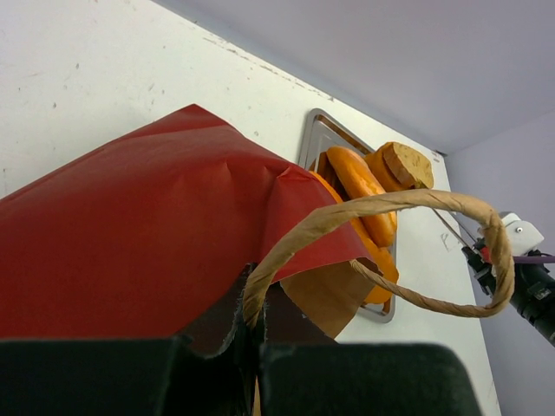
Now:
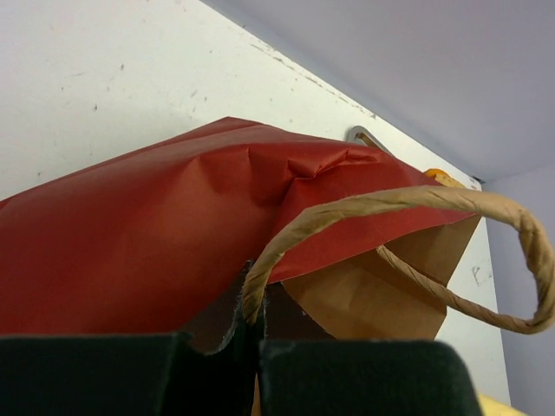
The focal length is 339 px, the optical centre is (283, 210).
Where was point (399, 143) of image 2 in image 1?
[359, 123]
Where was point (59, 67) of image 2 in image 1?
[14, 69]
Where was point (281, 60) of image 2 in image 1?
[235, 51]
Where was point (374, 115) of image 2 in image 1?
[331, 98]
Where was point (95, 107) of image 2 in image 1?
[54, 105]
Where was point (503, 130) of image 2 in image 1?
[455, 102]
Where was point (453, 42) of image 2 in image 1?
[395, 21]
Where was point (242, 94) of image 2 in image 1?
[199, 86]
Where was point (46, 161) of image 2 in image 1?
[10, 158]
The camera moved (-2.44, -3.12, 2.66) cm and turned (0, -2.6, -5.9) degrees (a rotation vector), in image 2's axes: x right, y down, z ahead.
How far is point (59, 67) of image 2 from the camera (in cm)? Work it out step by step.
In image 1: (14, 69)
Lens distortion: small
With the camera's turn undone = (14, 69) rotated by (0, 2.6, 5.9) degrees = (53, 48)
Parallax in y = 48 - 67 = -19 px
Pixels from centre = 48 - 210 = -162 px
Depth = (focal length × move down - pixels from centre × move ahead) / parallax = (339 × (-3.12) - (-162) × 2.66) / (-19) = (-1057.68 - (-430.92)) / (-19) = -626.76 / (-19) = 33.0 cm
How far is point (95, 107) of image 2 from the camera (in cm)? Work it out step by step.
In image 1: (54, 105)
Lens distortion: small
With the camera's turn undone = (54, 105) rotated by (0, 2.6, 5.9) degrees = (87, 86)
Parallax in y = 86 - 107 = -21 px
Pixels from centre = 86 - 210 = -124 px
Depth = (focal length × move down - pixels from centre × move ahead) / parallax = (339 × (-3.12) - (-124) × 2.66) / (-21) = (-1057.68 - (-329.84)) / (-21) = -727.84 / (-21) = 34.7 cm
